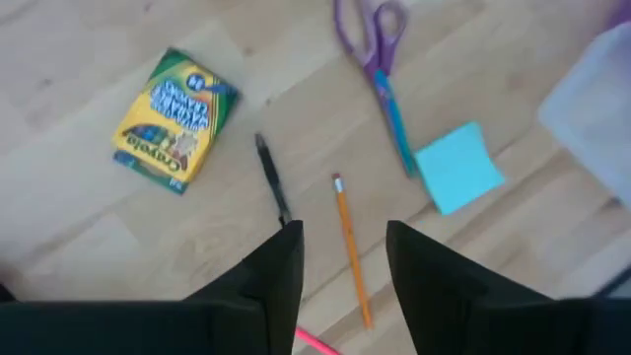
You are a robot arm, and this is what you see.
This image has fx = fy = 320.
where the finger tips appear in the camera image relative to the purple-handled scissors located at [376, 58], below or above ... Below.
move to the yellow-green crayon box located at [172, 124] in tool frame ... Left: 13.9 cm, up: 0.6 cm and forward: 18.2 cm.
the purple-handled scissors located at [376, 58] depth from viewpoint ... 32.2 cm.
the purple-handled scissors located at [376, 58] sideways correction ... Right: 4.8 cm.
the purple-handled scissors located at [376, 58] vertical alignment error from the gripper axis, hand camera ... Up: 6.1 cm.
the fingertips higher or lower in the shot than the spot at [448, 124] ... Lower.
